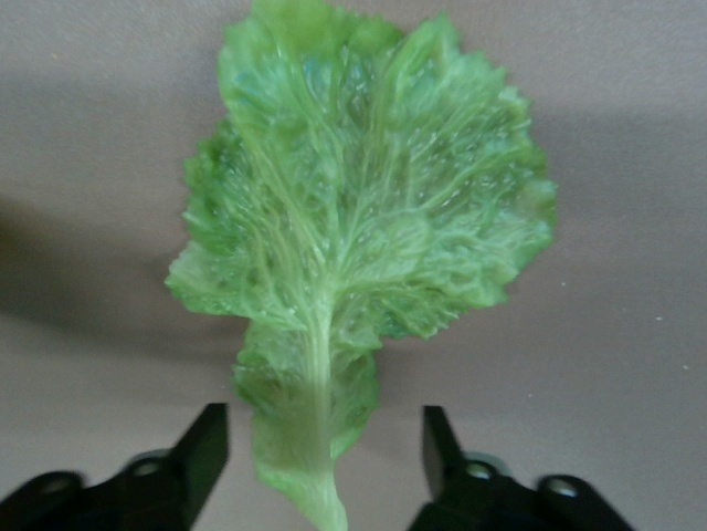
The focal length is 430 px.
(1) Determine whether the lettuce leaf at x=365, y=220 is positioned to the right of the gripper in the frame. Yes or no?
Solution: Yes.
